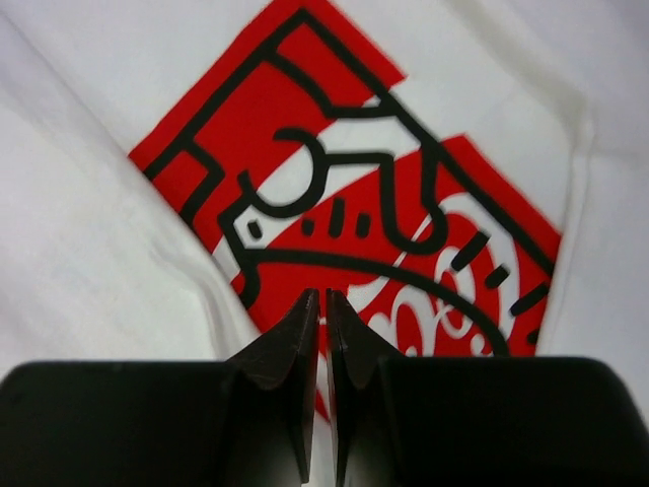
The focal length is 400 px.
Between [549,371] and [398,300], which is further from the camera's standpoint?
[398,300]

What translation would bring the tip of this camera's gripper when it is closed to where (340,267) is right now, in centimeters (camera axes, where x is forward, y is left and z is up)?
(3.7, -0.9, 0.9)

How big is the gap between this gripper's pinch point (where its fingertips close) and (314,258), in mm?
40

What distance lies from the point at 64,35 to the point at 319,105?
0.422 feet

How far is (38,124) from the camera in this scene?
0.194 m

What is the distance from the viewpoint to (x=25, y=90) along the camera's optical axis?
0.634 ft

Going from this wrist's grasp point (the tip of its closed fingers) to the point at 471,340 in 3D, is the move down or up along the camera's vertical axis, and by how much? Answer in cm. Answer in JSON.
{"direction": "down", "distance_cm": 2.4}

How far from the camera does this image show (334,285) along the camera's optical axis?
0.186 metres

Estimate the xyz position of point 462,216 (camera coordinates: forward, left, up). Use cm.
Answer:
(17.9, -6.4, 1.1)

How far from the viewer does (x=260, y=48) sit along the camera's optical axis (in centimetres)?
18.2

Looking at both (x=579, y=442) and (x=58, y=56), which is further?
(x=58, y=56)

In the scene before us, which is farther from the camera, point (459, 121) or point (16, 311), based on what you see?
point (16, 311)

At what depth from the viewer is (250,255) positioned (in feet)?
0.622

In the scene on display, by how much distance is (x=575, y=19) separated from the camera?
0.554ft

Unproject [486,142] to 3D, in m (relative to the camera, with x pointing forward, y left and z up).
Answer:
(0.176, -0.073, 0.044)

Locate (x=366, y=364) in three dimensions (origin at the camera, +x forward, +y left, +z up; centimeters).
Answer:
(7.7, -0.9, -2.4)

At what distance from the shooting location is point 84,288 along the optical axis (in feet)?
0.647

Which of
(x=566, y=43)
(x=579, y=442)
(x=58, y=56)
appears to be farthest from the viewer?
(x=58, y=56)

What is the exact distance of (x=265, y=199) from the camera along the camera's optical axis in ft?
0.613

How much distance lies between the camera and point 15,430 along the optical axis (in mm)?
30

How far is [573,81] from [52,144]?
0.243 m

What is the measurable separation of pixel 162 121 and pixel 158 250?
0.201ft

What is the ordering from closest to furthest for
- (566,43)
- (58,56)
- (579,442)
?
(579,442) < (566,43) < (58,56)

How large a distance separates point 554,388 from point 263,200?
0.165 metres

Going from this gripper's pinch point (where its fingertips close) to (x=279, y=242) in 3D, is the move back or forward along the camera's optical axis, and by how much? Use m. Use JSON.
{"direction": "forward", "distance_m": 0.039}

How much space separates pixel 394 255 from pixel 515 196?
59mm

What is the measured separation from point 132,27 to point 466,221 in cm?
18.0
